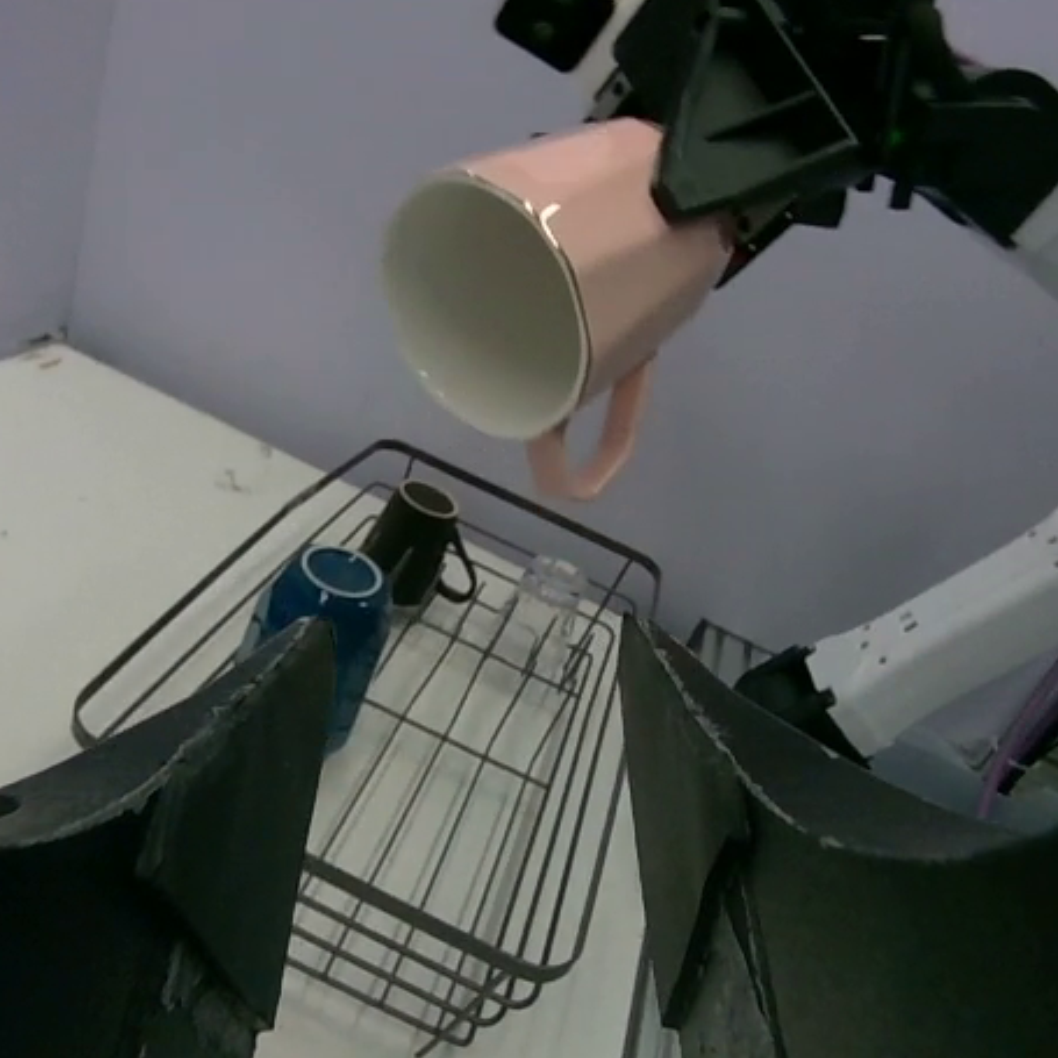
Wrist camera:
To bring the blue cup seen at (331, 582) horizontally closer to the pink mug seen at (491, 273), is moving it leftward in the image the wrong way?
=> Yes
Which of the pink mug seen at (491, 273) or the blue cup seen at (331, 582) would come nearer the other if slid leftward in the camera's view?
=> The pink mug
Treating the image as a 2D array with row 0 at the bottom, is the pink mug seen at (491, 273) in a lower-numbered row than the blue cup seen at (331, 582)?
=> No
